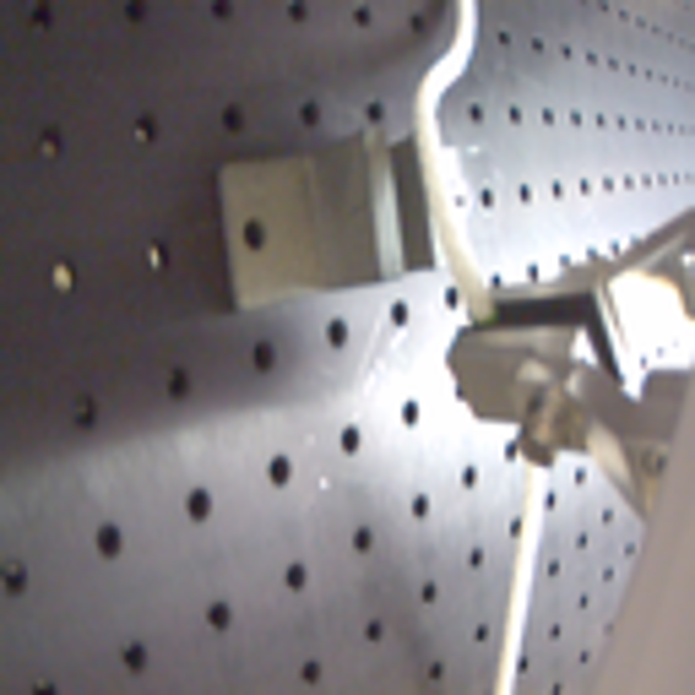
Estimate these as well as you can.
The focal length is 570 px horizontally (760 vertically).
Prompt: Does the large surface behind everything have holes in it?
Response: Yes, many small ones

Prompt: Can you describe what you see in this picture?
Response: A metal surface covered in rows of small holes, with a metal bracket attached to it, a thin white cord and some metal hardware on the right.

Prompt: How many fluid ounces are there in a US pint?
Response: There are 16 US fluid ounces in a US pint.

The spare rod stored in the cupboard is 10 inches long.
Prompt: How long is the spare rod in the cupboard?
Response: 10 inches

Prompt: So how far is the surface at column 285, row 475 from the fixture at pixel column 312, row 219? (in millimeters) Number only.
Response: 54

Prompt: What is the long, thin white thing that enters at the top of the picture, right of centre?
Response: A white cable or cord

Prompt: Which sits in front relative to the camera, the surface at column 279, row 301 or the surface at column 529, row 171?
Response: surface at column 279, row 301

